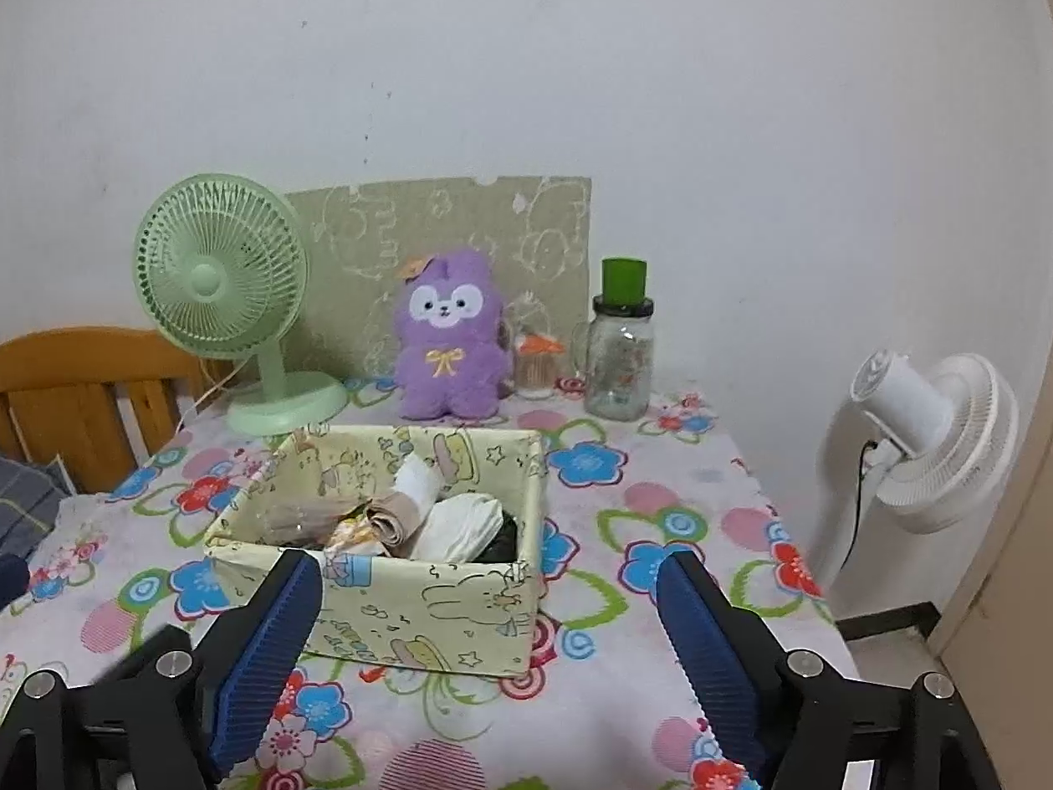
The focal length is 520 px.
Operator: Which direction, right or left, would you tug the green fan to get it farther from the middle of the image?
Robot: Left.
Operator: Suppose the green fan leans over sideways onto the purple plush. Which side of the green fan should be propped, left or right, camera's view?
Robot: Right.
